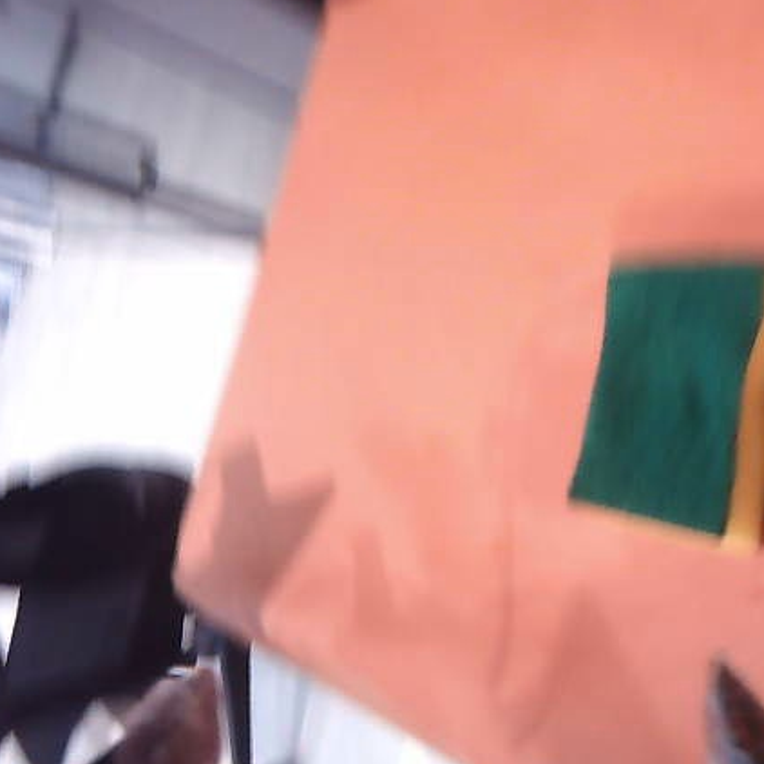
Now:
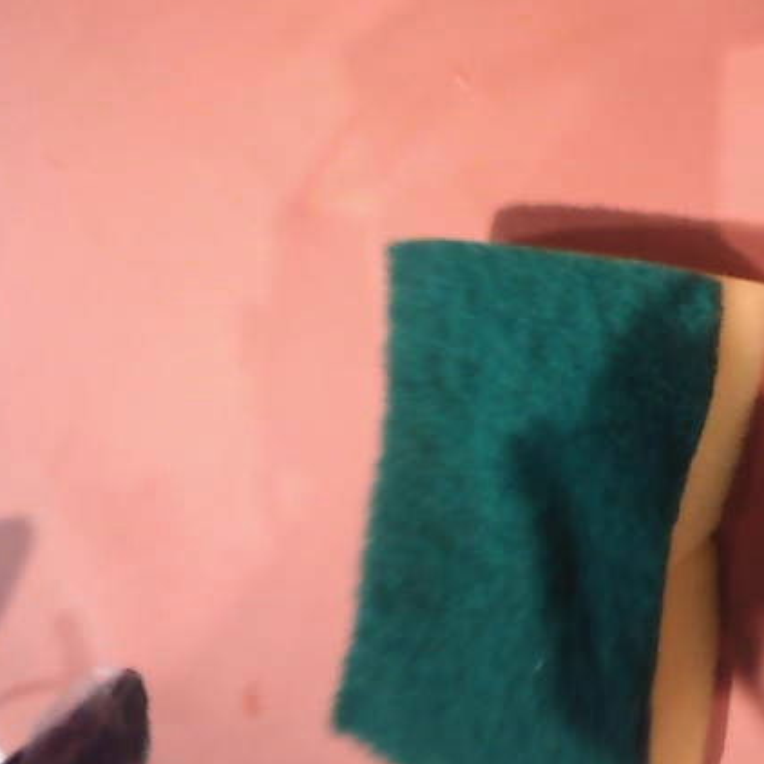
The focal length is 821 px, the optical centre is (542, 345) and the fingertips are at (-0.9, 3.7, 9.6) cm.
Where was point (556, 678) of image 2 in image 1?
[688, 450]
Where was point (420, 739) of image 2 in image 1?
[618, 487]
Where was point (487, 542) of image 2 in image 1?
[655, 391]
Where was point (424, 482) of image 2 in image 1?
[623, 368]
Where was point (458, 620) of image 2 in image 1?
[640, 427]
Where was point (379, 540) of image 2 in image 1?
[596, 402]
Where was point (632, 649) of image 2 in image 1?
[725, 435]
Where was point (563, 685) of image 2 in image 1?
[692, 450]
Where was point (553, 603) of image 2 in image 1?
[686, 417]
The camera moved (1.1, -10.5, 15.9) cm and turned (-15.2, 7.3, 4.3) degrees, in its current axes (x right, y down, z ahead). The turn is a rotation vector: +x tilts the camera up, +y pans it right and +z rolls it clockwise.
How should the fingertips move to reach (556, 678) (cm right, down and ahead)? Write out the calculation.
Same point in image 1: (688, 450)
Lens distortion: small
With the camera's turn undone = (688, 450) rotated by (15.2, -7.3, -4.3) degrees = (581, 224)
Shift in y = 224 - 678 = -454 px
Pixels from centre = 224 - 345 = -121 px
Depth = (focal length * move down - pixels from centre * move ahead) / shift = (821 * (-10.5) - (-121) * 15.9) / (-454) = (-8620.5 - (-1923.9)) / (-454) = -6696.6 / (-454) = 14.8 cm
Right of the camera = (x - centre x) * depth / focal length = (556 - 542) * 14.8 / 821 = 0.3 cm
Down from the camera = (y - centre y) * depth / focal length = (678 - 345) * 14.8 / 821 = 6.0 cm
Offset = (right, down, depth) - fingertips = (0.3, 6.0, 14.8) - (-0.9, 3.7, 9.6) = (1.2, 2.3, 5.2) cm
Would closing now pinch that exact spot? no
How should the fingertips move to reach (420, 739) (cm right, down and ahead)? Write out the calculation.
Same point in image 1: (618, 487)
Lens distortion: small
With the camera's turn undone = (618, 487) rotated by (15.2, -7.3, -4.3) degrees = (515, 265)
Shift in y = 265 - 739 = -474 px
Pixels from centre = 265 - 345 = -80 px
Depth = (focal length * move down - pixels from centre * move ahead) / shift = (821 * (-10.5) - (-80) * 15.9) / (-474) = (-8620.5 - (-1272)) / (-474) = -7348.5 / (-474) = 15.5 cm
Right of the camera = (x - centre x) * depth / focal length = (420 - 542) * 15.5 / 821 = -2.3 cm
Down from the camera = (y - centre y) * depth / focal length = (739 - 345) * 15.5 / 821 = 7.4 cm
Offset = (right, down, depth) - fingertips = (-2.3, 7.4, 15.5) - (-0.9, 3.7, 9.6) = (-1.4, 3.7, 5.9) cm
Would closing now pinch that exact spot? no
